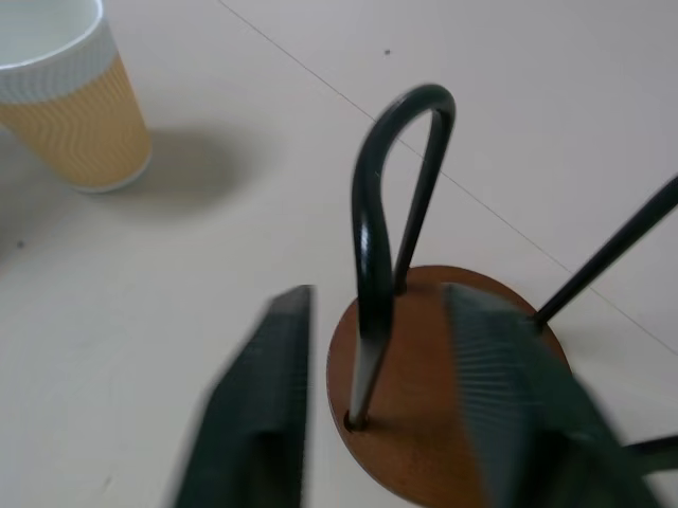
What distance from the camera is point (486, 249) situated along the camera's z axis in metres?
0.234

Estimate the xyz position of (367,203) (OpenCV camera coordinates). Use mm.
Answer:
(6, -9, 76)

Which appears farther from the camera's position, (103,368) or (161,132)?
(161,132)

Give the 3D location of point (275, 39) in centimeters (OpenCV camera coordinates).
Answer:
(-4.6, -17.1, 33.5)

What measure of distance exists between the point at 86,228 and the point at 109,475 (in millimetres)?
134

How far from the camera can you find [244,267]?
0.740ft

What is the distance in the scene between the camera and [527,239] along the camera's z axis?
23.9cm

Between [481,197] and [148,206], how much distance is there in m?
0.198

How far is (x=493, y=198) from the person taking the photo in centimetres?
25.5

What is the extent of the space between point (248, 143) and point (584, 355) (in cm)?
22.6

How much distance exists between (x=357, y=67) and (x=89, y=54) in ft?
0.628

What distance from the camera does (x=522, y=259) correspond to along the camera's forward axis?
231mm

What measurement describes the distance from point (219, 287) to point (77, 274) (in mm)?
77

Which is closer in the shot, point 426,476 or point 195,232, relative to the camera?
point 426,476

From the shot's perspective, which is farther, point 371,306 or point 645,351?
point 645,351

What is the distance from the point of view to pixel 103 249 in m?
0.230

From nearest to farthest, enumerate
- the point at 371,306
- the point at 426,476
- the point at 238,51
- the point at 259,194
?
the point at 371,306
the point at 426,476
the point at 259,194
the point at 238,51

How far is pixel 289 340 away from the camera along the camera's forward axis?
0.073 meters

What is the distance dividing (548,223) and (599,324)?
0.064 metres

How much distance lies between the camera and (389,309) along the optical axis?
8.1 centimetres

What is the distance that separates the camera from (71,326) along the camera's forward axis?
207 mm

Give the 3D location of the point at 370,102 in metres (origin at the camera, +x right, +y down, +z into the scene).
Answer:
(0.026, -0.107, 0.297)

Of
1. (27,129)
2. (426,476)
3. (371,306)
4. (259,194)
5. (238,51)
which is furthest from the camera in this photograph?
(238,51)
